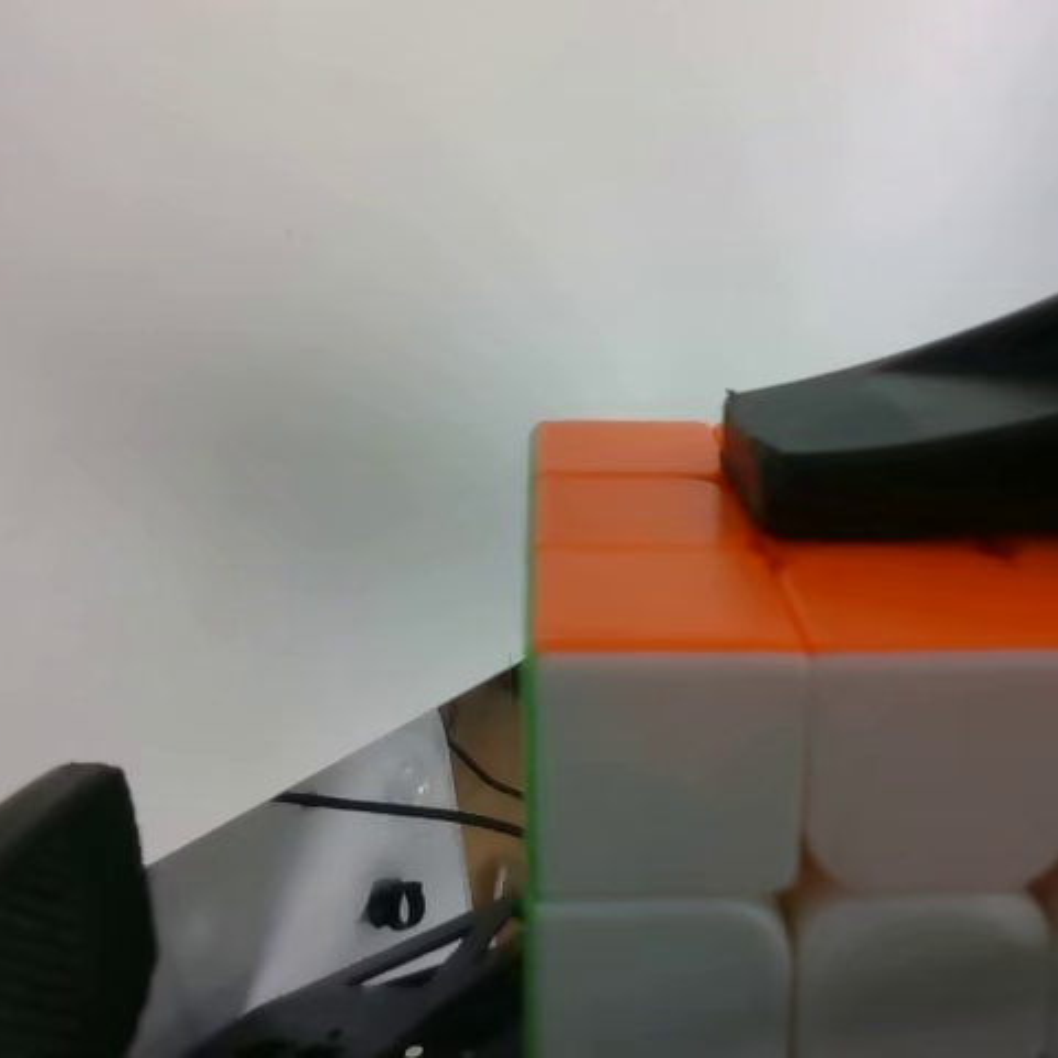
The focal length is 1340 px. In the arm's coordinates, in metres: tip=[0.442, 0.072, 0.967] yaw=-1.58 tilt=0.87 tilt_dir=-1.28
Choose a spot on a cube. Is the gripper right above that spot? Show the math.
Cube: at (922, 838)
Where the gripper would land: (682, 844)
Offset right in the image ~ -0.012 m (measured in the arm's xy plane; from this camera angle, the point appears right of the landing spot)
Offset up in the image ~ 0.014 m
Image right, in the arm's axes = (cos(yaw), sin(yaw)) = (cos(-1.58), sin(-1.58)) = (-0.009, -1.000)
Image up, in the arm's axes = (-sin(yaw), cos(yaw)) = (1.000, -0.009)
Move = offset right * image right + offset up * image up = -0.012 * (-0.009, -1.000) + 0.014 * (1.000, -0.009) = (0.014, 0.012) m
Target = tip + move = (0.442, 0.072) + (0.014, 0.012) = (0.456, 0.084) m
Distance to move = sqrt(0.014**2 + 0.012**2) = 0.018 m
Lined up (within 0.02 m)? 0.018 < 0.02, so yes
